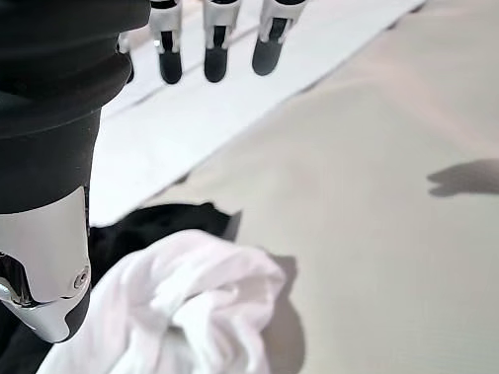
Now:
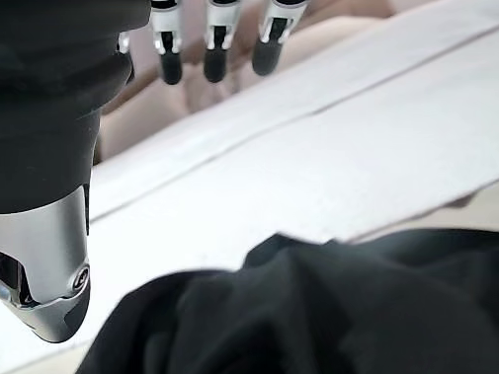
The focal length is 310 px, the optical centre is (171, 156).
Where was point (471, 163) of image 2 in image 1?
[211, 145]
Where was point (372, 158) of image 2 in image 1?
[162, 141]
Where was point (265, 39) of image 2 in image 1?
on the gripper
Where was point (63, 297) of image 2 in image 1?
on the gripper
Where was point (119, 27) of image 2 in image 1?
on the gripper
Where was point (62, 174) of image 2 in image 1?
on the gripper
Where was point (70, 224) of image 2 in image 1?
on the gripper
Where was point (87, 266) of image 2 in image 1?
on the gripper
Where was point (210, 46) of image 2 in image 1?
on the gripper
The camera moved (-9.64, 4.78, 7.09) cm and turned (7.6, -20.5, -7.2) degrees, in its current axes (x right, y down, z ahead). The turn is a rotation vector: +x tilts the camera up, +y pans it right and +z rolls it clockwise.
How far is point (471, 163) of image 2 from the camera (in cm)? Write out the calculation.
Same point in image 1: (211, 145)
Lens distortion: small
Without the rotation = (211, 145) rotated by (-7.6, 20.5, 7.2) degrees = (334, 201)
Parallax in x = 334 - 471 = -137 px
Pixels from centre = 334 - 171 = 163 px
Depth = (focal length * move right - pixels from centre * move ahead) / parallax = (310 * (-9.64) - 163 * 7.09) / (-137) = (-2988.4 - 1155.67) / (-137) = -4144.07 / (-137) = 30.2 cm
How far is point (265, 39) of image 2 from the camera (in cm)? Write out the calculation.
Same point in image 1: it moves with the camera, so can't triangulate
Depth ≈ 15.9 cm
